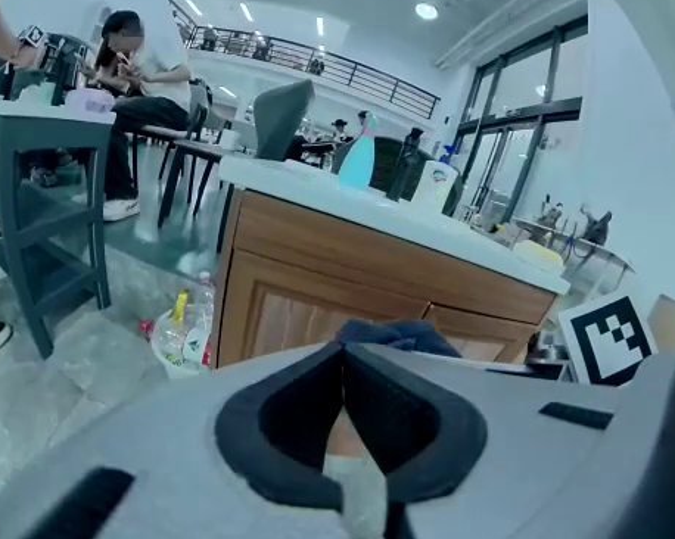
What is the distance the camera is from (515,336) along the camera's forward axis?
1.173 feet

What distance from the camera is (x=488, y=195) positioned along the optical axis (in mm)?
3315

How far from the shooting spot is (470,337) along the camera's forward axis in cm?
34.6

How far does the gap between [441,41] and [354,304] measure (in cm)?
680.2

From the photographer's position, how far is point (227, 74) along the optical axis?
3939 millimetres

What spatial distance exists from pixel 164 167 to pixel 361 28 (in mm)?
5822

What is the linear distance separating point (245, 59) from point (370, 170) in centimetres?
635.5

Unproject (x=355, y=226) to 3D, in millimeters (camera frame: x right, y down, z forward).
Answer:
(21, -50, 251)

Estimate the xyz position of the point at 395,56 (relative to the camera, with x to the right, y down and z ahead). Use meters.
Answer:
(1.490, -5.356, 4.005)

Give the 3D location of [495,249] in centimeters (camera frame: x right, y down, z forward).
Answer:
(22.8, -2.3, 27.9)

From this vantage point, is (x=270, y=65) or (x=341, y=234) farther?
(x=270, y=65)

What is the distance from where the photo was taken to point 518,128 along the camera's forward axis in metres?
2.754

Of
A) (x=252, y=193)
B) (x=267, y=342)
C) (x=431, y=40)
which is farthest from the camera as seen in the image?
(x=431, y=40)

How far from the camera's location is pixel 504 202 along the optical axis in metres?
2.949

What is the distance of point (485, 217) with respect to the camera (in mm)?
3314

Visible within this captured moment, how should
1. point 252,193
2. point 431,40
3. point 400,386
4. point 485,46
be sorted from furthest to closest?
1. point 431,40
2. point 485,46
3. point 252,193
4. point 400,386

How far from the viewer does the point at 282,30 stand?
3.535 m

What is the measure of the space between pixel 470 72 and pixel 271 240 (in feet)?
21.739

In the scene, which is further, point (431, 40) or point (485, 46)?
point (431, 40)

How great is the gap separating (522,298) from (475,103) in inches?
231.60

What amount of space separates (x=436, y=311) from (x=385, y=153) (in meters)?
0.656

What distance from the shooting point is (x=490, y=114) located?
3.339 metres

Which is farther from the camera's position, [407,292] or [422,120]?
[422,120]
